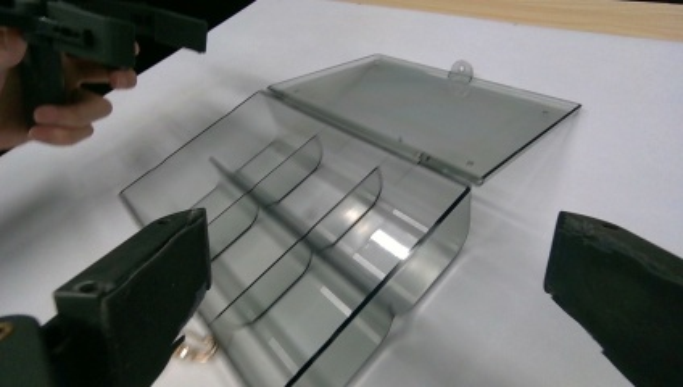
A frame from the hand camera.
depth at the tray at pixel [306, 234] (inches):
8.7
the point at [571, 307] z distance from camera (inches):
3.0
distant one of the point at [585, 262], the point at [256, 63]:
point at [256, 63]
measured depth of the point at [447, 44] (inches):
12.8
the point at [313, 291] distance to camera (inches):
7.7
foreground pick, the point at [492, 121] vs the point at [587, 208]:
point at [587, 208]
